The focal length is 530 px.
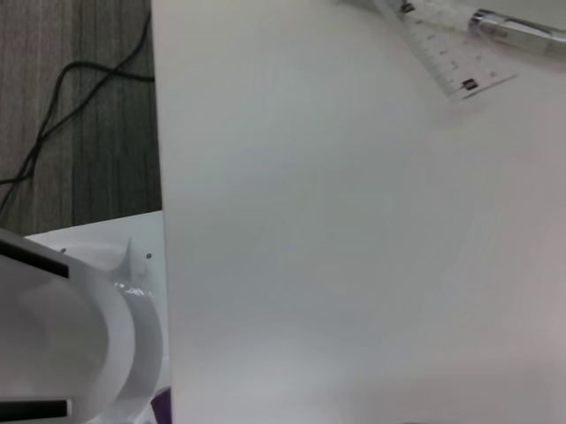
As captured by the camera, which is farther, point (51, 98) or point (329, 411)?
point (51, 98)

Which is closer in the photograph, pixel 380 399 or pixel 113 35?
pixel 380 399

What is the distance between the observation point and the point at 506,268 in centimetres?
21.4

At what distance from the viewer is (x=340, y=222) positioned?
0.762 feet

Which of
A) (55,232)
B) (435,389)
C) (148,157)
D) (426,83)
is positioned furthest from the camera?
(148,157)

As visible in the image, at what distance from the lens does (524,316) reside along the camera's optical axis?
0.208 m

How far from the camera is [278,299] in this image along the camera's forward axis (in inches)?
8.92

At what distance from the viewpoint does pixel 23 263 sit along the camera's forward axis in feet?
2.023

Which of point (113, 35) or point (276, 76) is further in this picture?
point (113, 35)

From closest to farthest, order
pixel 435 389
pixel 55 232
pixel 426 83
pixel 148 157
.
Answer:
pixel 435 389, pixel 426 83, pixel 55 232, pixel 148 157

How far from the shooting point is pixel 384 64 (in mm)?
253

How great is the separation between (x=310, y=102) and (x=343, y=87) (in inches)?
0.67

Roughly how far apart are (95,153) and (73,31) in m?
0.361

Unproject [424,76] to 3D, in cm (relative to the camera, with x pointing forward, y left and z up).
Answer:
(24.7, -6.2, 6.3)

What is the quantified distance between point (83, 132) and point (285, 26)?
3.715 ft

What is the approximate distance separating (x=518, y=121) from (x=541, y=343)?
0.306ft

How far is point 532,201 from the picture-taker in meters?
0.221

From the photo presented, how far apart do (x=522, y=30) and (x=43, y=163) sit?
1253mm

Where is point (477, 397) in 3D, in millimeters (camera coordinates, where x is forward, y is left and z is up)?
(202, -70, -69)

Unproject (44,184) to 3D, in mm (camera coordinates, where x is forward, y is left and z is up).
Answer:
(1268, 573, 69)

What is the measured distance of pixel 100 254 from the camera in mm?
885

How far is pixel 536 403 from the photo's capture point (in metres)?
0.198

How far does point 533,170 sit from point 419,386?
100 millimetres
